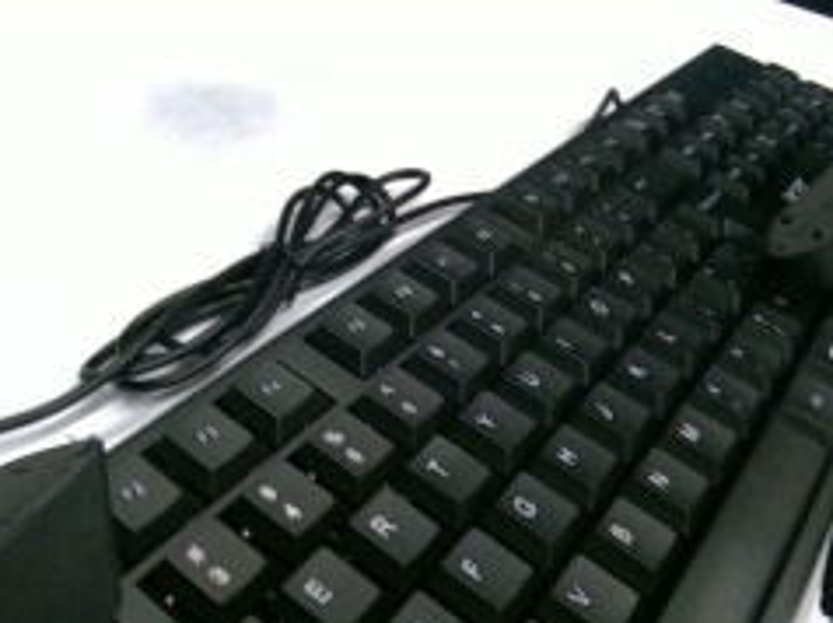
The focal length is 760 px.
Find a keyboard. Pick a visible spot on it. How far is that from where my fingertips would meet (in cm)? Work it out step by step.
Where the fingertips would meet: pixel (467, 470), depth ≈ 11.4 cm
Keyboard: pixel (470, 516), depth ≈ 15.9 cm
Ahead = object depth − fingertip depth = 15.9 − 11.4 = 4.5 cm
Right of the fingertips ≈ 0.5 cm
Down from the fingertips ≈ 1.3 cm
Straight-line distance = √(ahead² + right² + down²) = √(4.5² + 0.5² + 1.3²) = 4.7 cm
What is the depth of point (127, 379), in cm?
18.4
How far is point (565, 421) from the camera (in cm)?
18.5
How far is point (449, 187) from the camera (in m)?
0.275
